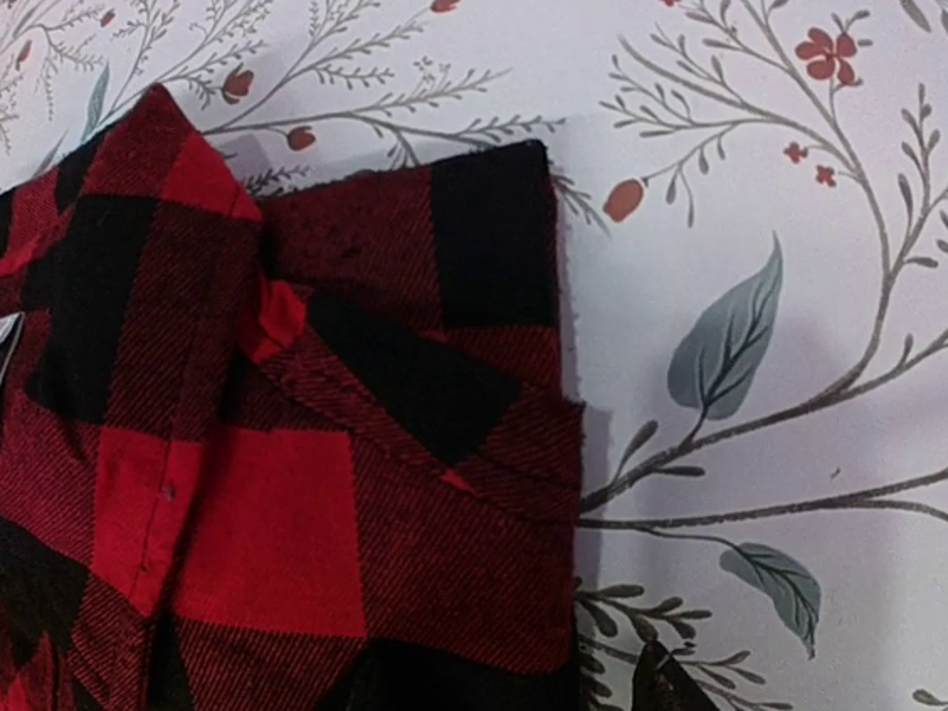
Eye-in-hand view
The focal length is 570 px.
Question: distance left right from fingers to the red-and-black buffalo-check long sleeve shirt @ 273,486? Answer in a sentence.
Answer: The side offset from the fingertips to the red-and-black buffalo-check long sleeve shirt works out to 3.9 cm left.

Question: How far forward, along the gripper's axis, is the tag @ 4,335 from the tips of the jaws? Answer in a sentence.
Answer: In the gripper's forward direction, the gap from the tips to the tag @ 4,335 measures 3.9 cm.

Question: Determine the axial distance between the fingertips and the red-and-black buffalo-check long sleeve shirt. Answer in a sentence.
Answer: Along where the gripper points, the separation between its tips and the red-and-black buffalo-check long sleeve shirt is 0.9 cm.

Question: alignment move for the tag @ 4,335? Answer in a sentence.
Answer: The alignment correction needed for the tag @ 4,335 in the gripper frame is 12.7 cm left and 5.2 cm up.

